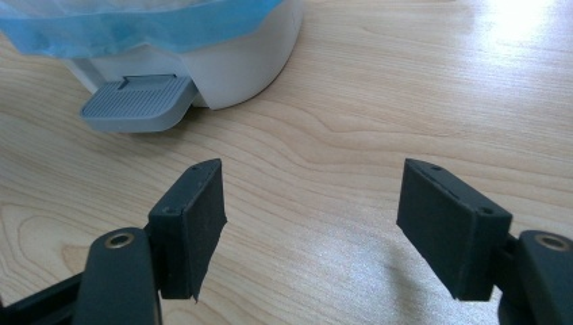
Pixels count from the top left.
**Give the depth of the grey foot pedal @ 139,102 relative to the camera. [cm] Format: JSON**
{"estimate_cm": 17.2}

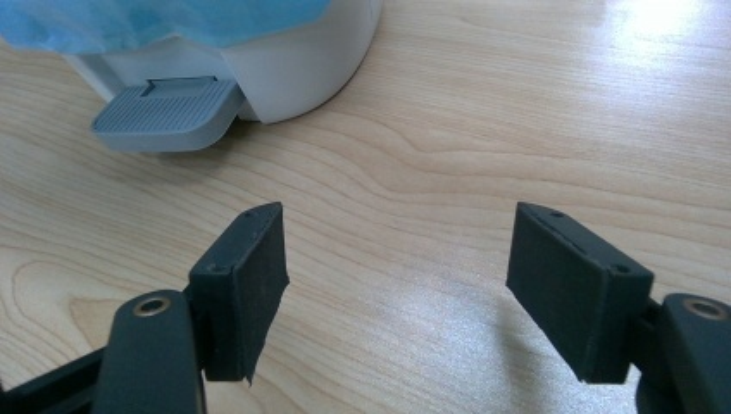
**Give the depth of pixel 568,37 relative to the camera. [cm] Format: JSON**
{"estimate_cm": 19.6}

